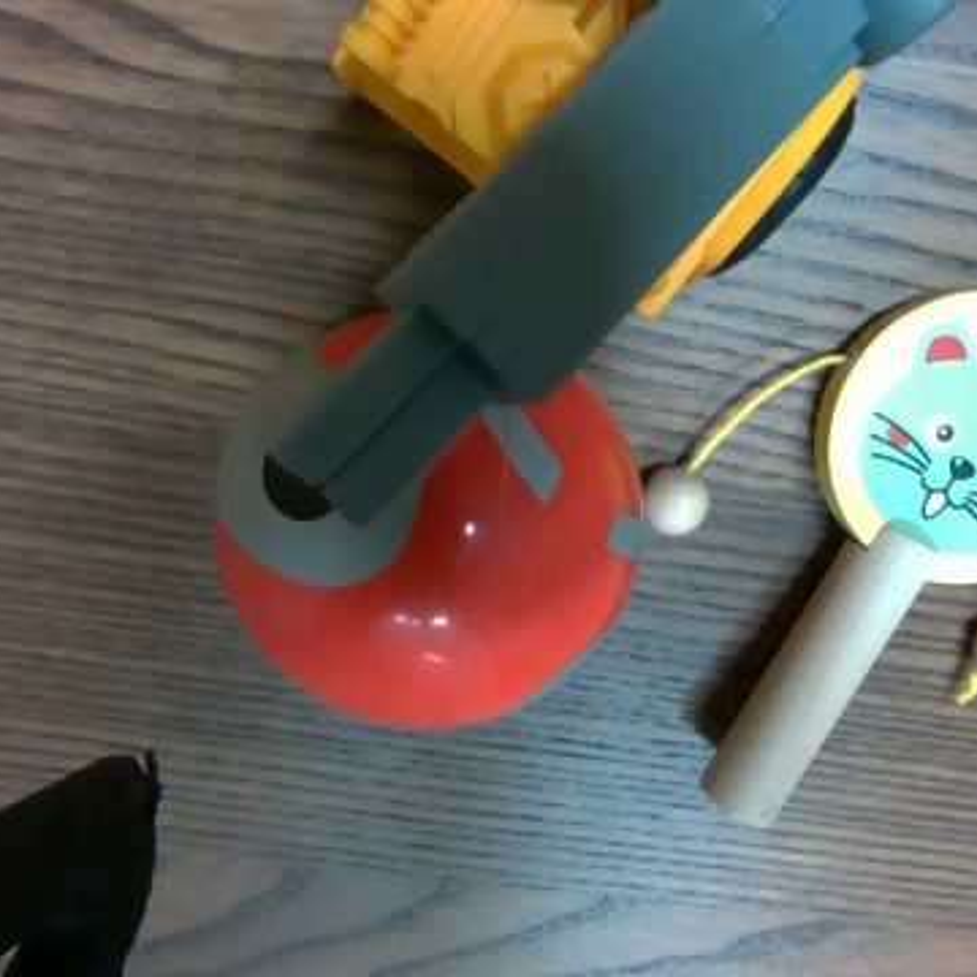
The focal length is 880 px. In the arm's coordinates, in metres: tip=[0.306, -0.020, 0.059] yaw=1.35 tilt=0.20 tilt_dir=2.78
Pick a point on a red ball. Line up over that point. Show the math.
Red ball: at (430, 554)
Going straight down, the gripper lands at: (578, 579)
Offset right in the image: about -0.017 m
Offset up in the image: about 0.024 m
Image right, in the arm's axes = (cos(yaw), sin(yaw)) = (cos(1.35), sin(1.35)) = (0.219, 0.976)
Image up, in the arm's axes = (-sin(yaw), cos(yaw)) = (-0.976, 0.219)
Move = offset right * image right + offset up * image up = -0.017 * (0.219, 0.976) + 0.024 * (-0.976, 0.219) = (-0.027, -0.011) m
Goal = tip + move = (0.306, -0.020) + (-0.027, -0.011) = (0.279, -0.031) m
Distance to move = sqrt((-0.027)^2 + (-0.011)^2) = 0.029 m
Lined up before moving (within 0.02 m)? 0.029 >= 0.02, so no
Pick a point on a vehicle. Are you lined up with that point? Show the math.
Vehicle: at (495, 77)
Going straight down, the gripper lands at: (578, 579)
Offset right in the image: about -0.010 m
Offset up in the image: about 0.075 m
Image right, in the arm's axes = (cos(yaw), sin(yaw)) = (cos(1.35), sin(1.35)) = (0.219, 0.976)
Image up, in the arm's axes = (-sin(yaw), cos(yaw)) = (-0.976, 0.219)
Move = offset right * image right + offset up * image up = -0.010 * (0.219, 0.976) + 0.075 * (-0.976, 0.219) = (-0.075, 0.007) m
Goal = tip + move = (0.306, -0.020) + (-0.075, 0.007) = (0.231, -0.013) m
Distance to move = sqrt((-0.075)^2 + 0.007^2) = 0.075 m
Lined up (within 0.02 m)? 0.075 >= 0.02, so no
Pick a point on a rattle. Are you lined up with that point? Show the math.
Rattle: at (953, 446)
Going straight down, the gripper lands at: (578, 579)
Offset right in the image: about 0.063 m
Offset up in the image: about 0.027 m
Image right, in the arm's axes = (cos(yaw), sin(yaw)) = (cos(1.35), sin(1.35)) = (0.219, 0.976)
Image up, in the arm's axes = (-sin(yaw), cos(yaw)) = (-0.976, 0.219)
Move = offset right * image right + offset up * image up = 0.063 * (0.219, 0.976) + 0.027 * (-0.976, 0.219) = (-0.013, 0.067) m
Goal = tip + move = (0.306, -0.020) + (-0.013, 0.067) = (0.293, 0.047) m
Distance to move = sqrt((-0.013)^2 + 0.067^2) = 0.068 m
Lined up (within 0.02 m)? 0.068 >= 0.02, so no
